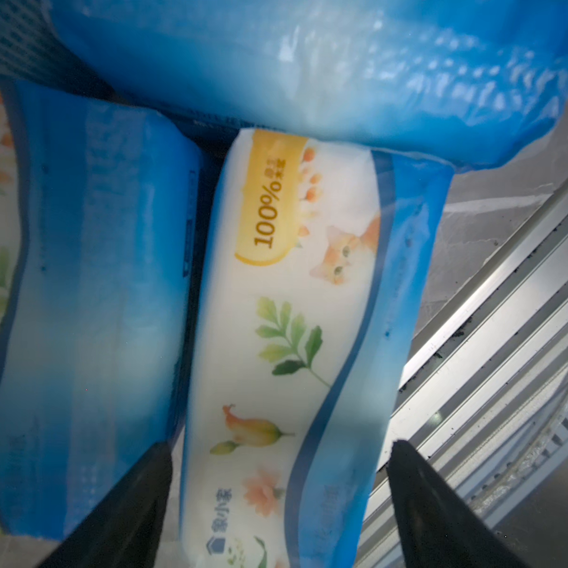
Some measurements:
**Question:** To withdraw sideways from the bag near (326, 216), should the gripper move to the left or to the right?
**Answer:** left

**Question:** is the yellow label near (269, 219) too far away for the fingertips if they can only reach 11 centimetres? (yes/no)
**Answer:** no

**Question:** Which vertical image direction should the gripper follow to keep its distance from the bag near (326, 216)?
**Answer:** down

